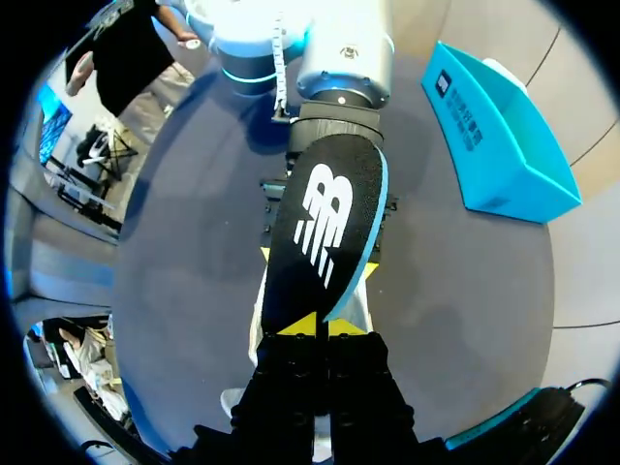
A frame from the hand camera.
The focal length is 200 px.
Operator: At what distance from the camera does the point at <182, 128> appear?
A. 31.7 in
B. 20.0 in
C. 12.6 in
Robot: C
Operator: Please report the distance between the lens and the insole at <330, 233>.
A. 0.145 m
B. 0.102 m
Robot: B
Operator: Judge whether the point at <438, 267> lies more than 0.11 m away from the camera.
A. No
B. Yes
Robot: B
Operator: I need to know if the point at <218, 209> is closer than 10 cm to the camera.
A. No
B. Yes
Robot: A
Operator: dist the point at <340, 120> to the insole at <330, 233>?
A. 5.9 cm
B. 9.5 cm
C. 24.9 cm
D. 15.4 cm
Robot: B
